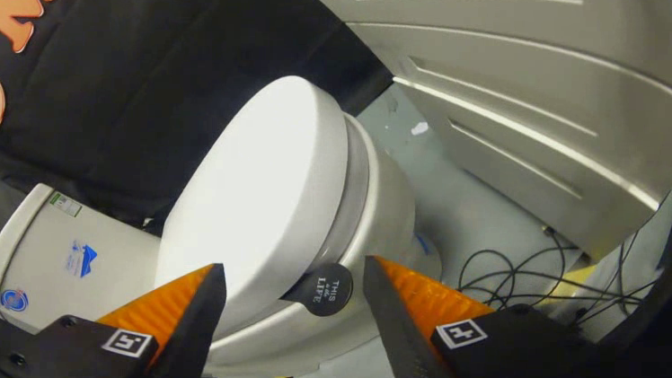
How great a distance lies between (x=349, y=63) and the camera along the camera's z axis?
3.375 ft

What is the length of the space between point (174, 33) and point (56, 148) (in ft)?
2.35

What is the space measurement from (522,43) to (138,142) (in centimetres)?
114.5

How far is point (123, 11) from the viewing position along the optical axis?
0.54 meters

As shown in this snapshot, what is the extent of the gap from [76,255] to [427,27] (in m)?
0.67

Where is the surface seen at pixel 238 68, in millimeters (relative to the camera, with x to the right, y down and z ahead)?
(-325, -465, 862)

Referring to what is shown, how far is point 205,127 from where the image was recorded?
0.96m

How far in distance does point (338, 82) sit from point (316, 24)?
28.3 centimetres

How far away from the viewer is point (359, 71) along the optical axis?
3.520 feet

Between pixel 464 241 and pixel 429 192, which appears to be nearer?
pixel 464 241

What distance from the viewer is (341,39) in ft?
3.08

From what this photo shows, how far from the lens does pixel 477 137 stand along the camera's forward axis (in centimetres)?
35.3

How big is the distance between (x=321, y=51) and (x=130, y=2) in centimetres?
71.3

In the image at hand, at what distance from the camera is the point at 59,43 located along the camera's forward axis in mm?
480

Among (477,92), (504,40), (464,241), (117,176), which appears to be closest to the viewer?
(504,40)

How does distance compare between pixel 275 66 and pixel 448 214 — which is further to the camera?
pixel 275 66

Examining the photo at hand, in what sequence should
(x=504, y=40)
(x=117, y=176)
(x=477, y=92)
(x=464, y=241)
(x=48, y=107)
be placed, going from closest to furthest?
(x=504, y=40) → (x=477, y=92) → (x=464, y=241) → (x=48, y=107) → (x=117, y=176)

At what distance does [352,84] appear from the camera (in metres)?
1.10

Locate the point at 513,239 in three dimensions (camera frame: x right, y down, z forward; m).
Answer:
(0.325, 0.119, 0.446)

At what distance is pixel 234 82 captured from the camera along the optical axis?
89.3 cm

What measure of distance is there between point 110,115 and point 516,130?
1.12m

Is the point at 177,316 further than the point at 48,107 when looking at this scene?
No

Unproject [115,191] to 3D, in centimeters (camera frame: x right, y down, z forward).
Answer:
(-92.9, 5.6, 97.9)
